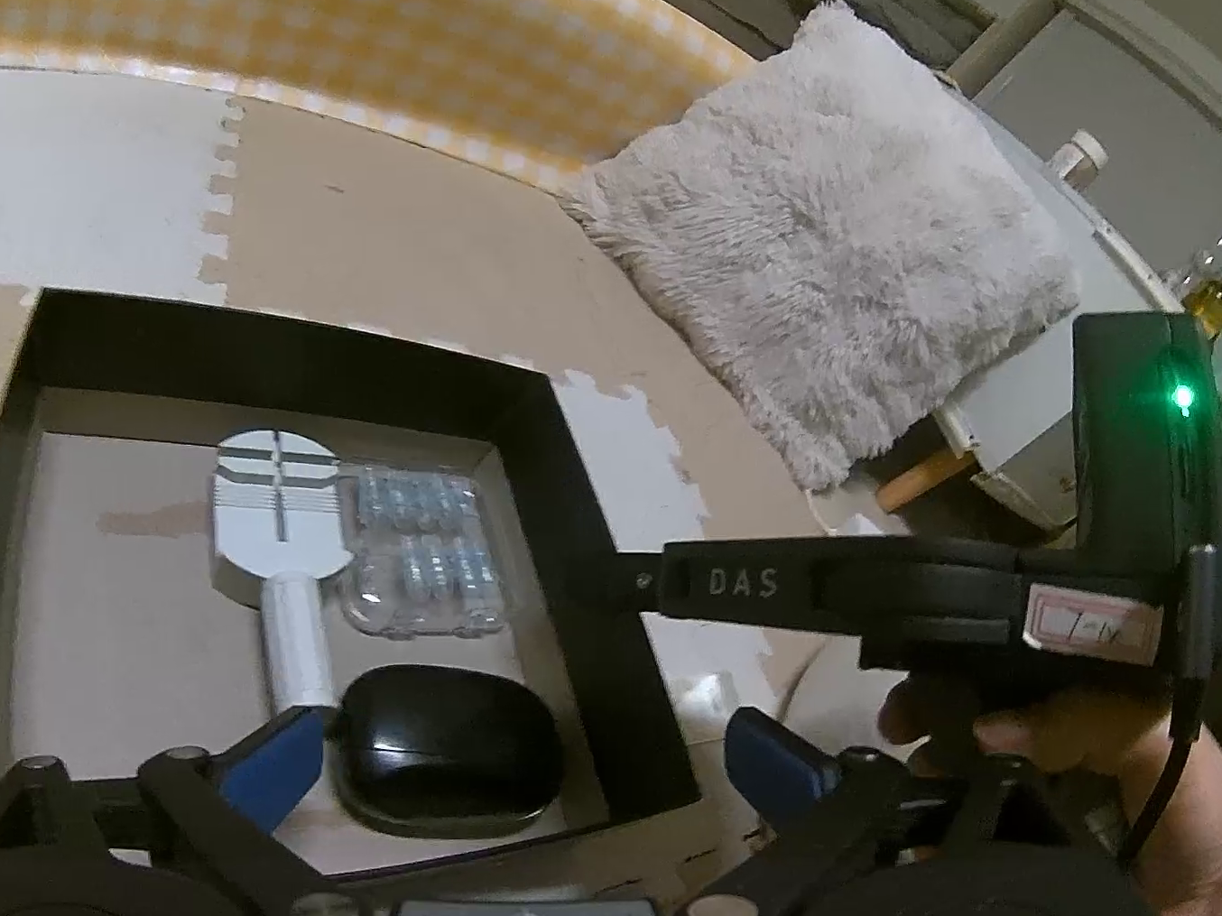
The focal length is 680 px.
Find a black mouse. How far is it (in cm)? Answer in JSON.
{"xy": [449, 748], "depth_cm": 20.1}
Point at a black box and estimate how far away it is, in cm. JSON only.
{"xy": [21, 476], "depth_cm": 17.9}
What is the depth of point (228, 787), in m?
0.099
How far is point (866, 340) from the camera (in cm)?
46.2
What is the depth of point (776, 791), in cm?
11.3
